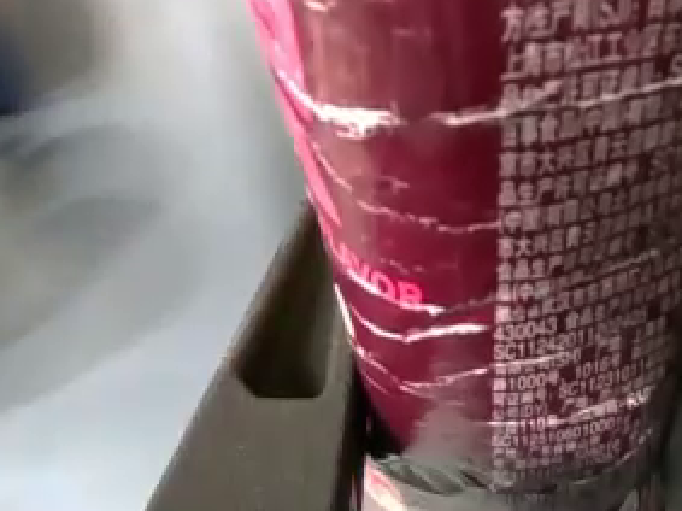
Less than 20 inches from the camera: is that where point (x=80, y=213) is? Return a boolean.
true
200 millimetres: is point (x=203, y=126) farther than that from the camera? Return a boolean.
true
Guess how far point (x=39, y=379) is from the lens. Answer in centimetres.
Maybe 29.1 centimetres.
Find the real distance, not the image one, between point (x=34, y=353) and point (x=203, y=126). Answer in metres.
approx 0.126 metres
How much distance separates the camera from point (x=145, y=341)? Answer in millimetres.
293 millimetres or so.
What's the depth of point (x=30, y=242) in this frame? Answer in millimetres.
Close to 340 millimetres.
